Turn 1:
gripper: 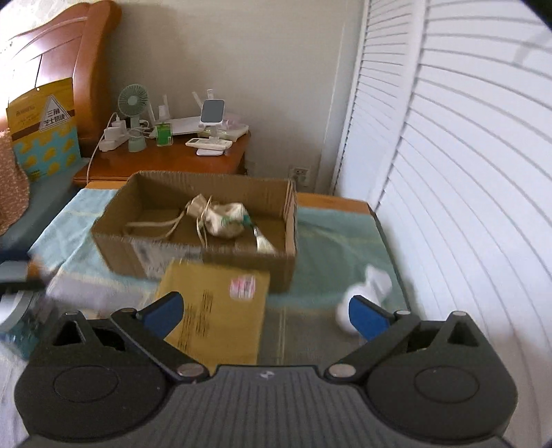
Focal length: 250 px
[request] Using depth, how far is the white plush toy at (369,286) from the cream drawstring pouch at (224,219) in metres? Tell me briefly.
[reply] approx 0.184 metres
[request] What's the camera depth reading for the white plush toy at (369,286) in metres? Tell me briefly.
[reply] Estimated at 0.253 metres.
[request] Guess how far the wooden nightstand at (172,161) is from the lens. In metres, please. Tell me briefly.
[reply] Looks like 0.642 metres.
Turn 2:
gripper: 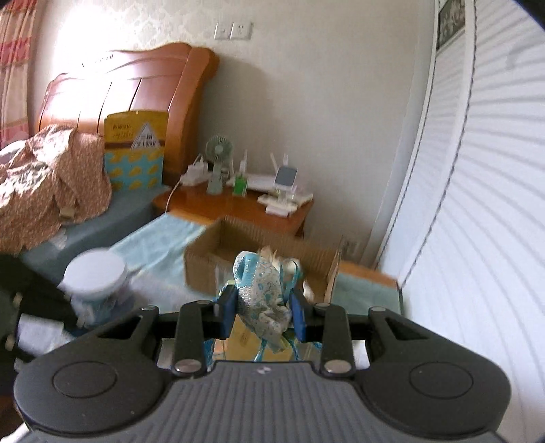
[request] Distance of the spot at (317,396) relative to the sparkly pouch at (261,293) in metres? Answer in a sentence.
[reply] The distance is about 0.082 metres.
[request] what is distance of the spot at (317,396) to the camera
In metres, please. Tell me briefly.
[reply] Close to 0.047 metres.
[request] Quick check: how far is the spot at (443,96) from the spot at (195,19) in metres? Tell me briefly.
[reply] Roughly 1.101 metres in a straight line.
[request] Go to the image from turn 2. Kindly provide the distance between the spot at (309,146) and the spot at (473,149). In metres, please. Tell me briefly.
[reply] ~0.728 metres
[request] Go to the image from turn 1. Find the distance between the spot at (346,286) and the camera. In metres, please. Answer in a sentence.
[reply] It's 0.291 metres away.
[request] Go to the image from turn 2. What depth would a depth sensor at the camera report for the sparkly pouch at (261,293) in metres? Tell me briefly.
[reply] Depth: 0.128 metres.
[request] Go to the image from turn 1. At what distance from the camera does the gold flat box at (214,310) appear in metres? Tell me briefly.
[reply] Approximately 0.192 metres.
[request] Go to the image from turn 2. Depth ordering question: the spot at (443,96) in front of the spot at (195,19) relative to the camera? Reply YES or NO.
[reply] YES.
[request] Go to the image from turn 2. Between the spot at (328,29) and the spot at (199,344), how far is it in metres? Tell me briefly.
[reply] Close to 1.094 metres.
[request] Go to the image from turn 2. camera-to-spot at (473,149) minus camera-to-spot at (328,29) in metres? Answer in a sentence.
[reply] That's about -0.453 metres.
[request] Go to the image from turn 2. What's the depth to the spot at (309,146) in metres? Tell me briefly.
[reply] 0.957 metres.
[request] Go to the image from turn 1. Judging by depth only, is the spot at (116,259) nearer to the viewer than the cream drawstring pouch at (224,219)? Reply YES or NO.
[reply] YES.
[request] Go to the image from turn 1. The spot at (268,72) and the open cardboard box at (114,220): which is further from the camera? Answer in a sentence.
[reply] The farther one is the spot at (268,72).
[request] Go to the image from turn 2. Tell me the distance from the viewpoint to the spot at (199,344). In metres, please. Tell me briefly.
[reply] Somewhere near 0.066 metres.
